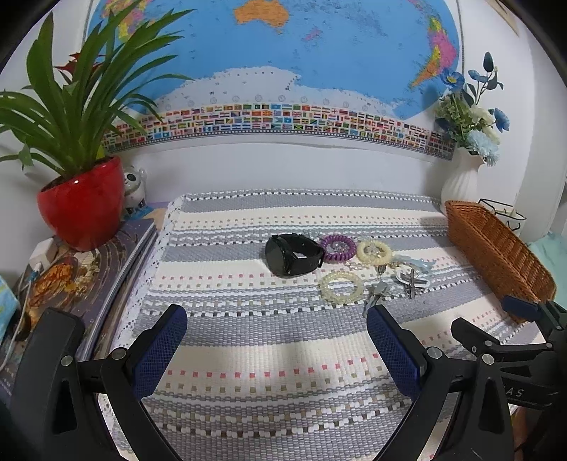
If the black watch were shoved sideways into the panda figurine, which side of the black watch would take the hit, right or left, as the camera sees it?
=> left
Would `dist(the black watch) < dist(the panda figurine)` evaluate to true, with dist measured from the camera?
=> yes
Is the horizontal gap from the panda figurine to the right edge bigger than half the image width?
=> yes
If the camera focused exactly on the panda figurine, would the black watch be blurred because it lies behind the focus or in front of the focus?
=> in front of the focus
